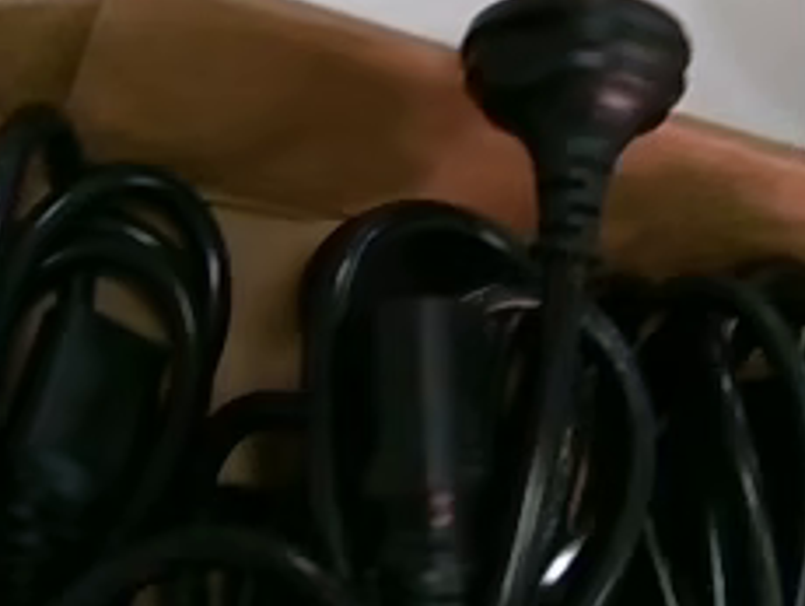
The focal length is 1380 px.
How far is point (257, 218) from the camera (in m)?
0.270
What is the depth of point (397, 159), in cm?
25.9
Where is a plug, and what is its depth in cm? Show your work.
Location: (575, 68)
Endpoints: (468, 31), (648, 131)
Apparent span = sqrt((648 - 468)**2 + (131 - 31)**2) = 206 px
True span ~ 3.2 cm
Depth = focal length * true span / apparent span = 1380 * 3.2 / 206 = 21.4 cm
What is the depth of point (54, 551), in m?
0.222
